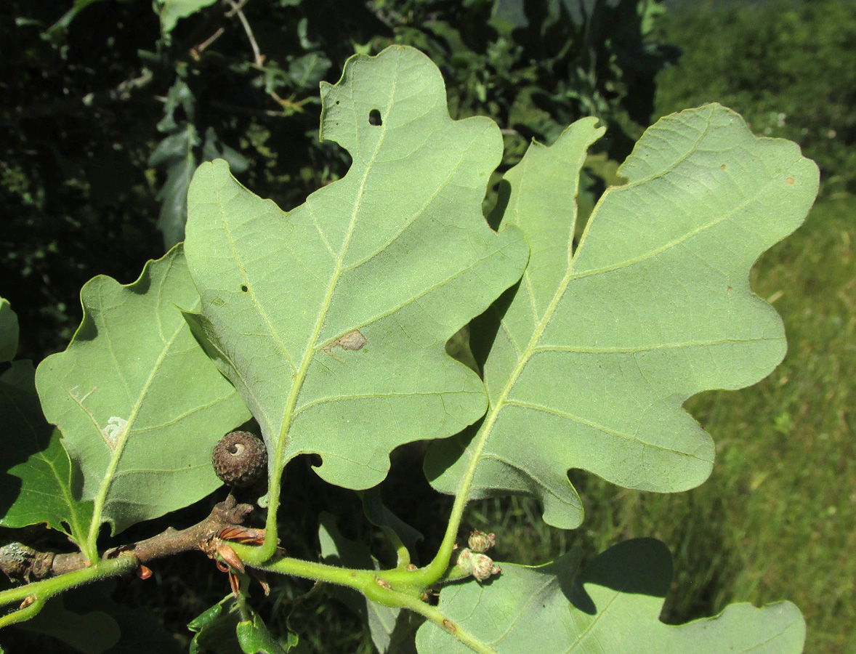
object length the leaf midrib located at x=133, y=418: 2.7 in.
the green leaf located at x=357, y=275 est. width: 2.7 in.
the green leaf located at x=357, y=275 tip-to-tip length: 3.9 in.
